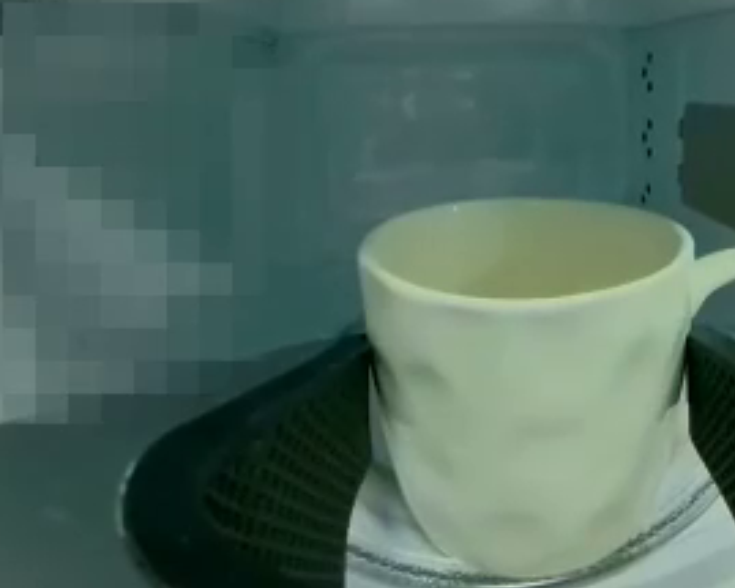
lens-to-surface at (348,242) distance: 33.8 cm
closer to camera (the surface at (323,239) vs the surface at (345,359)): the surface at (345,359)
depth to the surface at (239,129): 27.6 cm
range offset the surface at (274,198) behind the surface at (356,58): 4.5 cm
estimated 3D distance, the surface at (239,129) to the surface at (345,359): 23.5 cm
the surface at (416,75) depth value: 27.1 cm
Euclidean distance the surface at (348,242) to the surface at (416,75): 13.9 cm
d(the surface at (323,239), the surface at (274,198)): 4.9 cm
